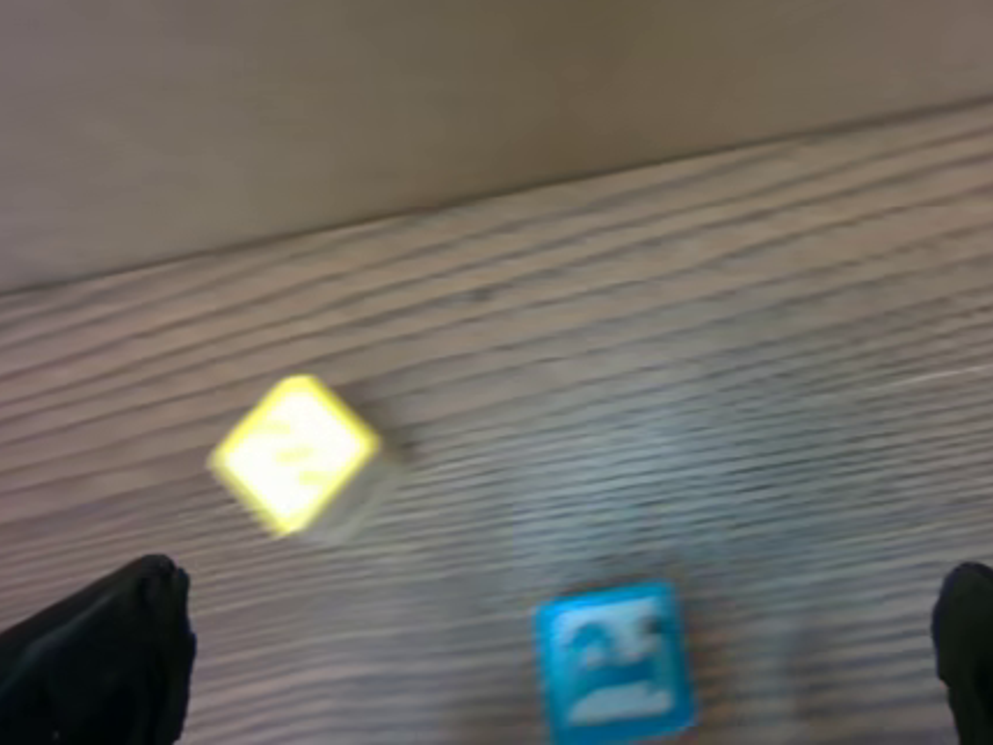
Query: Range to the blue cube?
[a] 6.3 inches [b] 8.9 inches
Result: a
Query: Give the two-axis move, ignoring depth, that centers the gripper on the blue cube.
[a] right: 0.3 inches, then down: 2.2 inches [b] right: 0.3 inches, then up: 2.2 inches
Result: a
